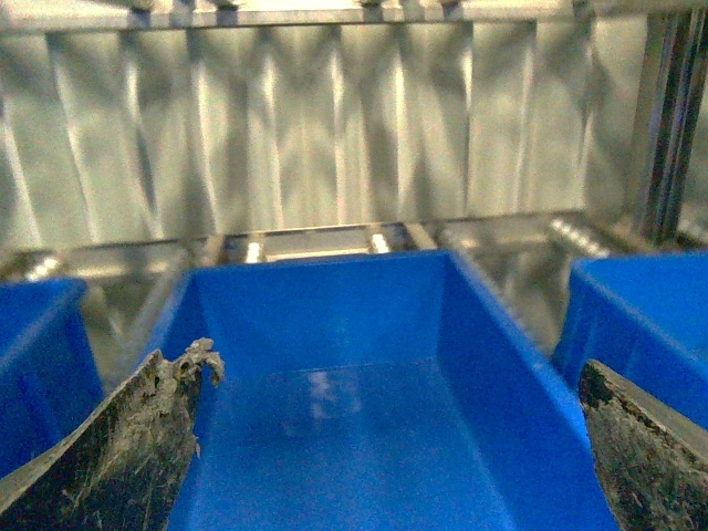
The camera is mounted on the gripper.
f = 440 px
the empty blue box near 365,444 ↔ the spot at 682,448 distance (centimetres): 49.9
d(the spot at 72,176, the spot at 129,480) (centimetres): 98.8
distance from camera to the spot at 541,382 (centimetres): 37.7
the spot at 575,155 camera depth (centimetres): 94.1
